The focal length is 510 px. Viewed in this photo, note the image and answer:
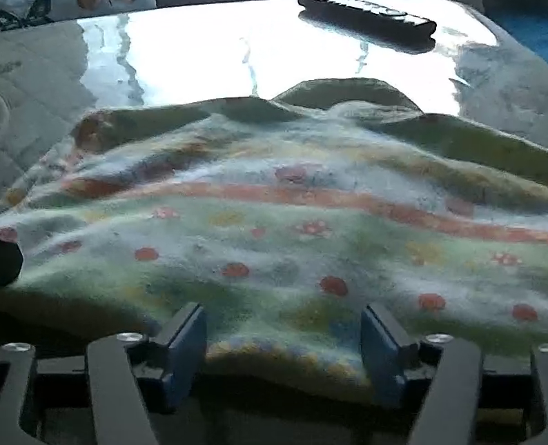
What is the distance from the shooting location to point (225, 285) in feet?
0.60

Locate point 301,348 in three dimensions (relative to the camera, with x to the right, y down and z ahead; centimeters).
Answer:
(0.9, 4.0, 16.0)

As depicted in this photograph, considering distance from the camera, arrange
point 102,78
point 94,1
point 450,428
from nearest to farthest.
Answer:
point 450,428
point 102,78
point 94,1

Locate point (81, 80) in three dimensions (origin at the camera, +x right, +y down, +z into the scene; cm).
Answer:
(-16.6, -12.0, 40.7)

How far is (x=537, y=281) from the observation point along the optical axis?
177 millimetres

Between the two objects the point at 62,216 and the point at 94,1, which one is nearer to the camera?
the point at 62,216

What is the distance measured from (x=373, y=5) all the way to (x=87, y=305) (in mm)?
436

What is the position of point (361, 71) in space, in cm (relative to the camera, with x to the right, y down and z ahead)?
(6.9, -12.0, 39.2)

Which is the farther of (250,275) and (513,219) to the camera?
(513,219)

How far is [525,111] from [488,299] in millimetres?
217

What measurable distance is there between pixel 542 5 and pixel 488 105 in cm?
177.1

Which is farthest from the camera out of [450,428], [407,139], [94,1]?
[94,1]

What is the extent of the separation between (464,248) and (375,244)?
0.04 meters

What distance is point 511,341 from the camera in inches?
6.28

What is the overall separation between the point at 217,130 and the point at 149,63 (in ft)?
0.66

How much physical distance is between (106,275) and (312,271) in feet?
0.25

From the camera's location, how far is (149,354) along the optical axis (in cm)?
10.1

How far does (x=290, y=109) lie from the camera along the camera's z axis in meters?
0.28

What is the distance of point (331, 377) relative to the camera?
0.16 m

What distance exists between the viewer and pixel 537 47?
1331 millimetres

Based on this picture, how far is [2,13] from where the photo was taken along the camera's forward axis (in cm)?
141.0

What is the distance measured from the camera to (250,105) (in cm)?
28.1

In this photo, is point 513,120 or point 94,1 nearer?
point 513,120
